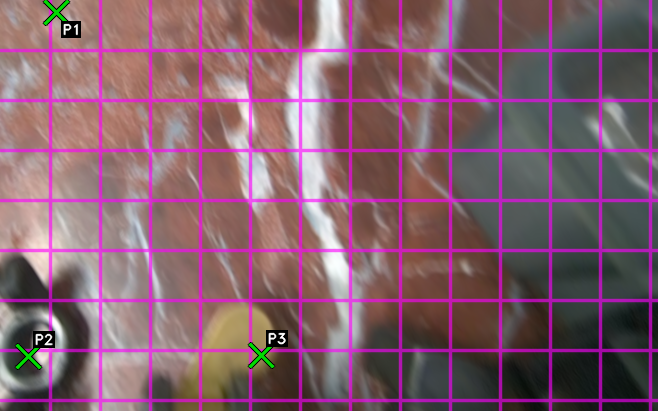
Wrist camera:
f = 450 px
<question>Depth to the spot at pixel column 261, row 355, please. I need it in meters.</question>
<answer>0.104 m.</answer>
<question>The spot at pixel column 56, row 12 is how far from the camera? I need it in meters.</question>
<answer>0.123 m.</answer>
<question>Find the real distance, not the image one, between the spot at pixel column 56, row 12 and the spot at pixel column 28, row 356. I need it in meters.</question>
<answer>0.097 m.</answer>
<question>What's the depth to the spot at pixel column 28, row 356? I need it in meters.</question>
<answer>0.105 m.</answer>
